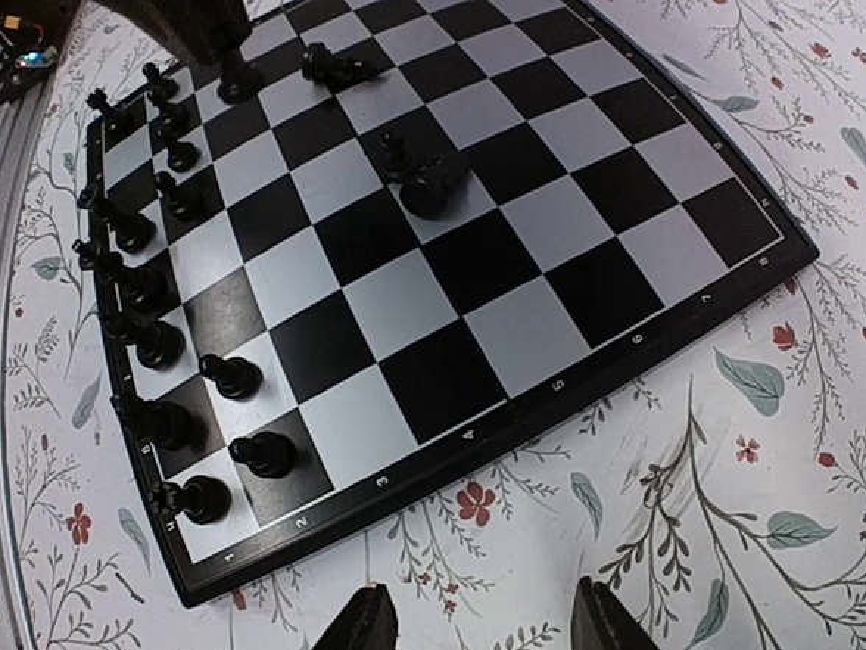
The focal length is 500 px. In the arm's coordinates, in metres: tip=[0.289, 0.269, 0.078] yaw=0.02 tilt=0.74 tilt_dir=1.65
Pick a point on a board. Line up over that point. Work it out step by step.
Board: at (610, 229)
Spot straight below the gripper: (491, 565)
Error right in the picture ≈ 0.047 m
Error up in the picture ≈ 0.116 m
Picture right, in the arm's axes = (cos(yaw), sin(yaw)) = (cos(0.02), sin(0.02)) = (1.000, 0.020)
Picture up, in the arm's axes = (-sin(yaw), cos(yaw)) = (-0.020, 1.000)
Move = error right * picture right + error up * picture up = 0.047 * (1.000, 0.020) + 0.116 * (-0.020, 1.000) = (0.045, 0.117) m
Goal = tip + move = (0.289, 0.269) + (0.045, 0.117) = (0.334, 0.386) m
Distance to move = sqrt(0.045^2 + 0.117^2) = 0.125 m
Lined up already (within 0.02 m)? 0.125 >= 0.02, so no
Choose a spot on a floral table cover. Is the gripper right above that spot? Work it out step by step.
Floral table cover: at (751, 493)
Spot straight below the gripper: (491, 565)
Error right in the picture ≈ 0.096 m
Error up in the picture ≈ 0.018 m
Picture right, in the arm's axes = (cos(yaw), sin(yaw)) = (cos(0.02), sin(0.02)) = (1.000, 0.020)
Picture up, in the arm's axes = (-sin(yaw), cos(yaw)) = (-0.020, 1.000)
Move = error right * picture right + error up * picture up = 0.096 * (1.000, 0.020) + 0.018 * (-0.020, 1.000) = (0.096, 0.020) m
Goal = tip + move = (0.289, 0.269) + (0.096, 0.020) = (0.385, 0.289) m
Distance to move = sqrt(0.096^2 + 0.020^2) = 0.098 m
Lined up (within 0.02 m)? 0.098 >= 0.02, so no
